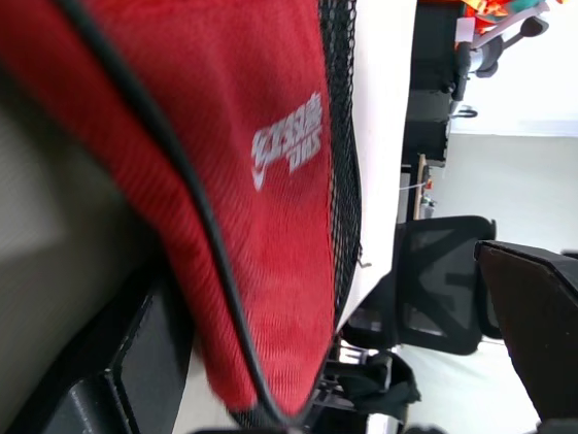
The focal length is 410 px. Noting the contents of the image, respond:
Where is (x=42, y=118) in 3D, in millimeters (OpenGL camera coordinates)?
(-39, 16, -64)

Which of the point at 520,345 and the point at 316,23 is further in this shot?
the point at 316,23

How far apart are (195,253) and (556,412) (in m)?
0.071

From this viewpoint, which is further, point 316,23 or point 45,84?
point 316,23

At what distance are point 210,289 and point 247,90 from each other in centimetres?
3.9

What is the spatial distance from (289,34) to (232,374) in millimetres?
74

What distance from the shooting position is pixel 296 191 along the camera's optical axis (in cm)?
11.3

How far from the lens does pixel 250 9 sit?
0.250ft

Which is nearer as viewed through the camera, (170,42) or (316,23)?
(170,42)

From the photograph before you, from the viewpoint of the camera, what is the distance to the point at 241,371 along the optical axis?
84 mm

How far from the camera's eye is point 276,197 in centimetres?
10.1

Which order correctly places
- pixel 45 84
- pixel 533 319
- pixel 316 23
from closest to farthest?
1. pixel 45 84
2. pixel 533 319
3. pixel 316 23

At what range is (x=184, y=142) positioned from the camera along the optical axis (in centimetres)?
6.4

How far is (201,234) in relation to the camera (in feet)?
0.220

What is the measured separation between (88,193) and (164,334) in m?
0.028

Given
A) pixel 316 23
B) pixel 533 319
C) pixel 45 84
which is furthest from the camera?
pixel 316 23

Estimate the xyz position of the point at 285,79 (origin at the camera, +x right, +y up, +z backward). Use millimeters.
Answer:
(-1, 32, -95)

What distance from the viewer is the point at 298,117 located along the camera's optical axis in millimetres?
108

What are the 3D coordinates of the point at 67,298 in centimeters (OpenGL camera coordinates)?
(-3.8, -1.4, -7.0)

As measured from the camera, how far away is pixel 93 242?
0.239ft

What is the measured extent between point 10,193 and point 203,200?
28 mm

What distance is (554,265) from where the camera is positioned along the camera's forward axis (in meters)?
0.075

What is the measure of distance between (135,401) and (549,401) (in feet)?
0.240
